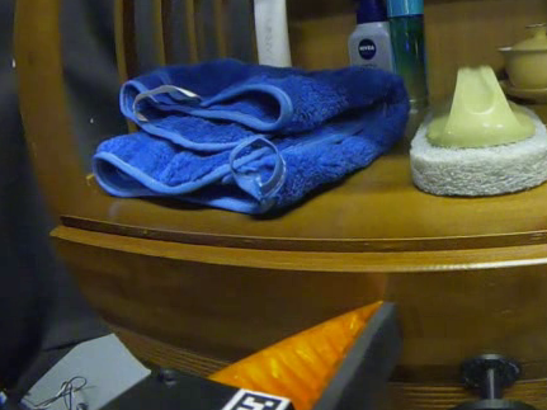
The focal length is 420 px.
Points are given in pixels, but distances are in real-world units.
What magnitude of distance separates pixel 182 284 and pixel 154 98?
0.492ft

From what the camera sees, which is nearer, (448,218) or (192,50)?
(448,218)

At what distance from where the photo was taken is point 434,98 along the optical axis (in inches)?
17.01

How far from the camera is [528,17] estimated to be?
343 millimetres

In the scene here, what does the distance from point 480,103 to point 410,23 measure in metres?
0.232

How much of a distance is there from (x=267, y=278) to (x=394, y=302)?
51mm

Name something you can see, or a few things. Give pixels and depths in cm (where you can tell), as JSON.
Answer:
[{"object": "round white sponge", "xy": [484, 166], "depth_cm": 15.9}, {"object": "lid", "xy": [540, 41], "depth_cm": 29.3}, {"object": "taller blue-green bottle", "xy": [408, 42], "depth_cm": 35.8}, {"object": "folded blue towel", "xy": [250, 131]}, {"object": "white tube", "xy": [272, 24], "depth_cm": 41.6}]

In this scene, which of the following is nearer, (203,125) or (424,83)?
(203,125)

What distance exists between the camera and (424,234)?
14.9 cm

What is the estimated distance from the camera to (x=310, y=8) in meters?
0.464

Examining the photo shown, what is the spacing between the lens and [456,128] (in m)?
0.169

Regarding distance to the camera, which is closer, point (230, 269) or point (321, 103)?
point (230, 269)

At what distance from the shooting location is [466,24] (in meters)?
0.383

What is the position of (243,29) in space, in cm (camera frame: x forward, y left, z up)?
(44.5, 5.2, 21.8)

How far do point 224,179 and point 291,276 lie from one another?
0.252 feet

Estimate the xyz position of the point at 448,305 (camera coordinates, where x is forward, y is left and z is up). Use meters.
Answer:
(0.133, -0.057, -0.041)

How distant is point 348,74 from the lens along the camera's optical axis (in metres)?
0.266

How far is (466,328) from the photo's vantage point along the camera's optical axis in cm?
13.3
